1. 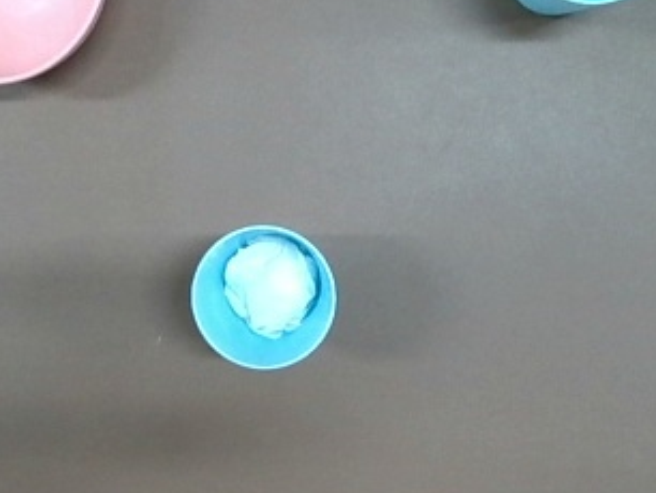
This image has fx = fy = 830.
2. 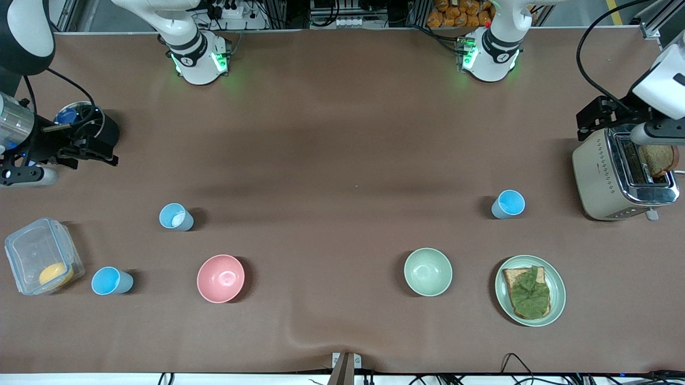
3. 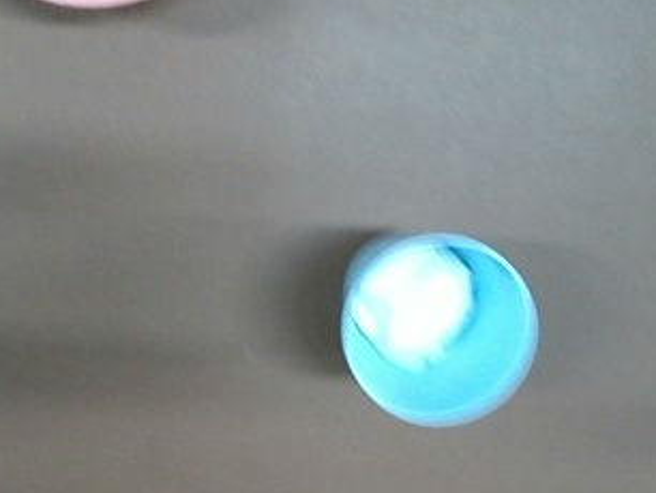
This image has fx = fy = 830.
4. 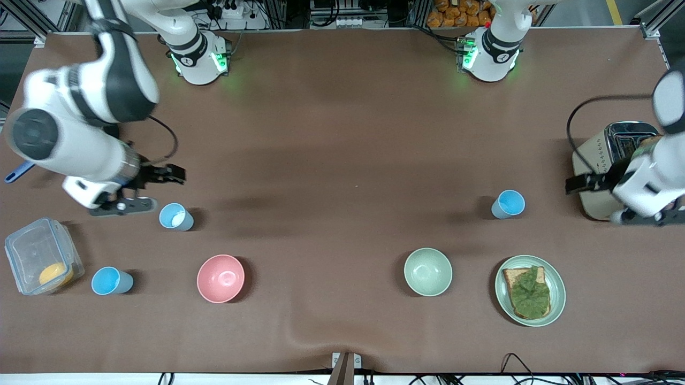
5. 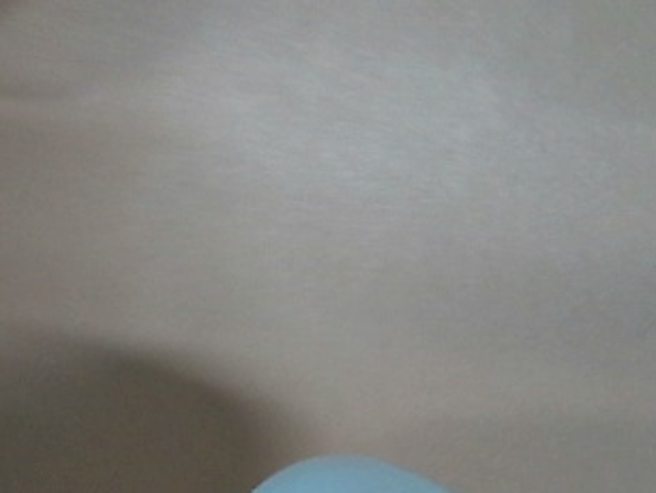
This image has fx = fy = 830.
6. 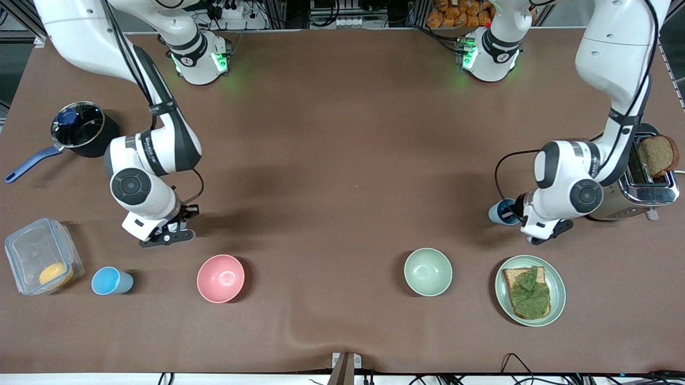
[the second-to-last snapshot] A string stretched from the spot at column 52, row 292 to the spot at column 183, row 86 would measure 6cm.
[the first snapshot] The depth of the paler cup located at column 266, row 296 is 49cm.
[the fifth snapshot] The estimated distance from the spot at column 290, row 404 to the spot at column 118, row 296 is 6cm.
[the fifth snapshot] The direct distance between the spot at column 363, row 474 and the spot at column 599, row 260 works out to 11cm.
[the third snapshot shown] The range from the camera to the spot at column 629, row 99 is 40cm.
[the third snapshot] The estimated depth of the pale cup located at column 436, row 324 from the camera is 39cm.
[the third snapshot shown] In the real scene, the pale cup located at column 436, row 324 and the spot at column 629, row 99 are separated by 14cm, point to point.
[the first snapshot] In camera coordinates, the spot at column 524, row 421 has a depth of 52cm.
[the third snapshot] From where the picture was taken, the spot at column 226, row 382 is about 41cm away.
